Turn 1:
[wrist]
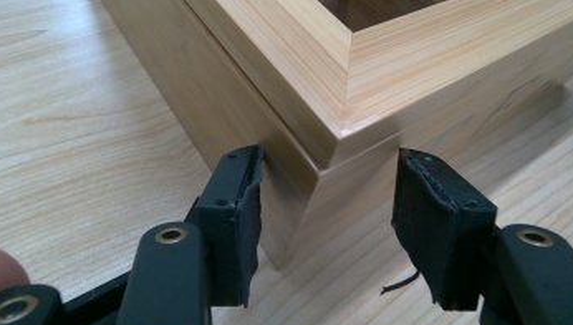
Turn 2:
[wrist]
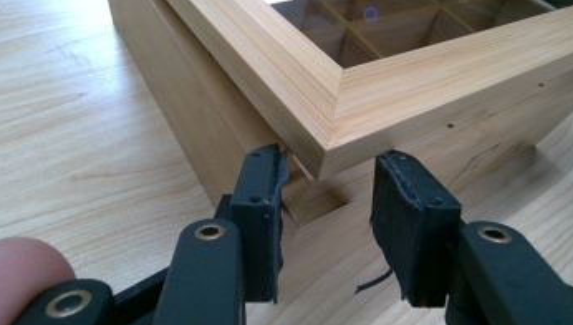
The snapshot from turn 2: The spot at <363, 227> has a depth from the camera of 16.1 cm.
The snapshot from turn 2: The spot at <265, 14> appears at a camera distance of 12.1 cm.
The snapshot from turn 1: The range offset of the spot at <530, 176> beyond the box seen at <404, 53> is 10.4 cm.
